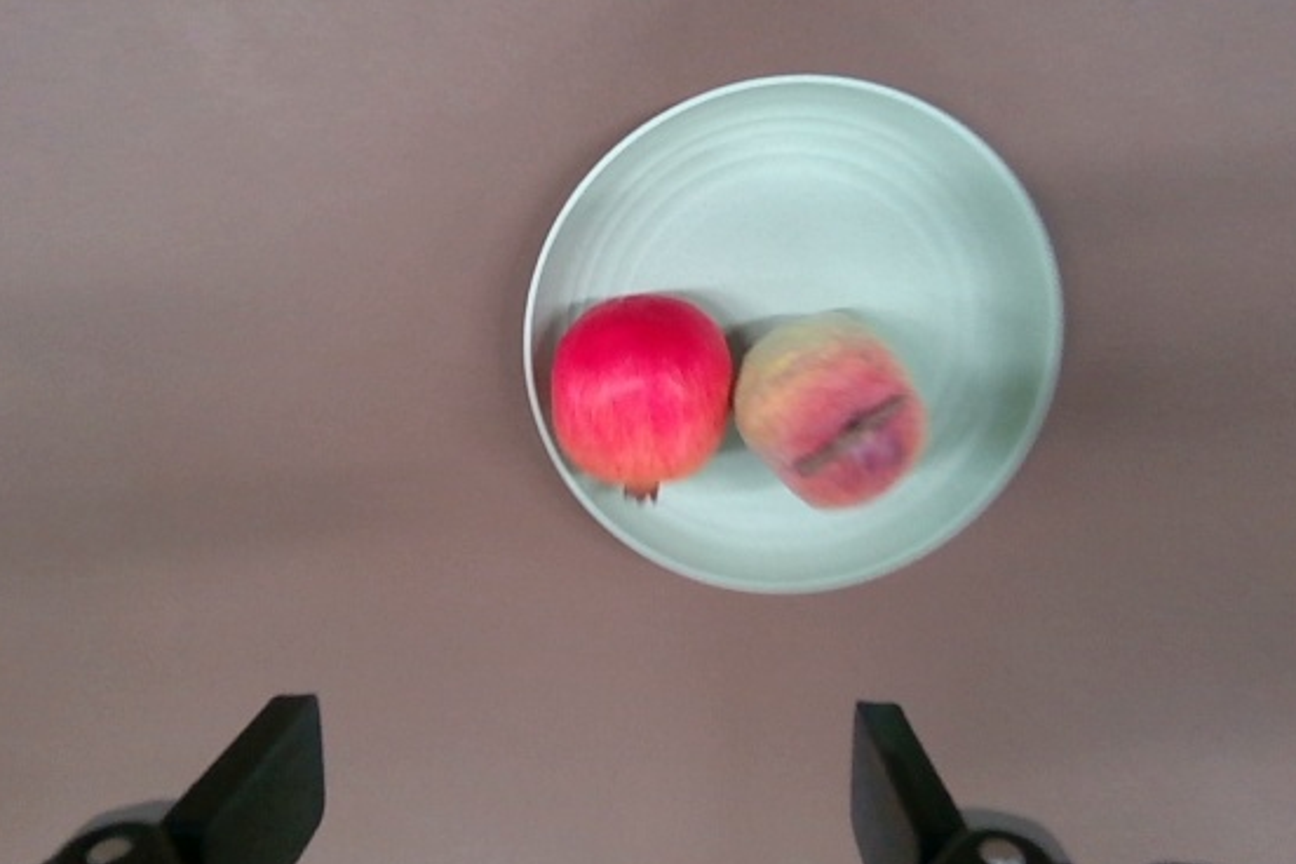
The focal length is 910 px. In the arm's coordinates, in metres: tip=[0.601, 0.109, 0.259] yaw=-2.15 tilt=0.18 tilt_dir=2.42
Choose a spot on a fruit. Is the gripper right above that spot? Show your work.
Fruit: pixel (642, 369)
Going straight down, the gripper lands at: (635, 400)
Error right in the picture ≈ 0.002 m
Error up in the picture ≈ 0.011 m
Picture right, in the arm's axes = (cos(yaw), sin(yaw)) = (cos(-2.15), sin(-2.15)) = (-0.547, -0.837)
Picture up, in the arm's axes = (-sin(yaw), cos(yaw)) = (0.837, -0.547)
Move = error right × picture right + error up × picture up = 0.002 × (-0.547, -0.837) + 0.011 × (0.837, -0.547) = (0.008, -0.008) m
New position = tip + move = (0.601, 0.109) + (0.008, -0.008) = (0.609, 0.101) m
Length of the move = √(0.008² + (-0.008)²) = 0.011 m
Lined up (within 0.02 m)? 0.011 < 0.02, so yes
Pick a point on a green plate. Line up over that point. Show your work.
Green plate: pixel (768, 200)
Going straight down, the gripper lands at: (635, 400)
Error right in the picture ≈ 0.056 m
Error up in the picture ≈ 0.070 m
Picture right, in the arm's axes = (cos(yaw), sin(yaw)) = (cos(-2.15), sin(-2.15)) = (-0.547, -0.837)
Picture up, in the arm's axes = (-sin(yaw), cos(yaw)) = (0.837, -0.547)
Move = error right × picture right + error up × picture up = 0.056 × (-0.547, -0.837) + 0.070 × (0.837, -0.547) = (0.028, -0.085) m
New position = tip + move = (0.601, 0.109) + (0.028, -0.085) = (0.629, 0.024) m
Length of the move = √(0.028² + (-0.085)²) = 0.089 m
Lined up before moving (within 0.02 m)? 0.089 ≥ 0.02, so no
